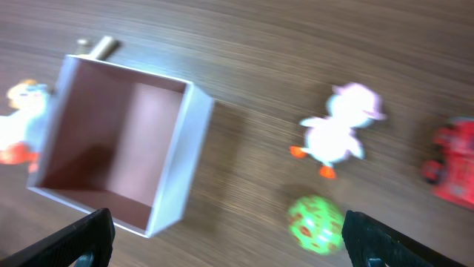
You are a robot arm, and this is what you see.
### If the camera image is displayed rotated a half-turn, which side, right or left, would the plush duck seen at (331, 142) be on relative to the red toy vehicle seen at (448, 170)?
a: left
b: right
b

### Seen from the camera, which direction should I sweep my arm to get from the plush duck seen at (331, 142) over to the red toy vehicle seen at (448, 170): left or right?
a: right
b: left
a

